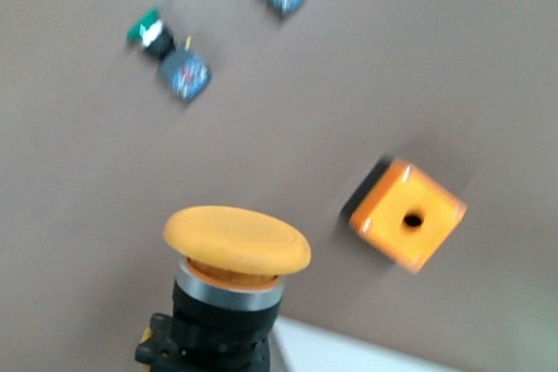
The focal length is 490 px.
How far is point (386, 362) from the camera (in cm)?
54.4
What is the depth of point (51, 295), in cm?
52.2
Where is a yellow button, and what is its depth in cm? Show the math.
Pixel: (242, 241)
Edges: (165, 231), (309, 249)
Span in the image = √((309 − 165)² + (249 − 231)²) = 145 px
Physical span ≈ 4.0 cm
Depth = focal length × physical span ÷ span in the image = 490 × 4.0 ÷ 145 = 13.5 cm
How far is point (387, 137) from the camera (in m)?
0.497
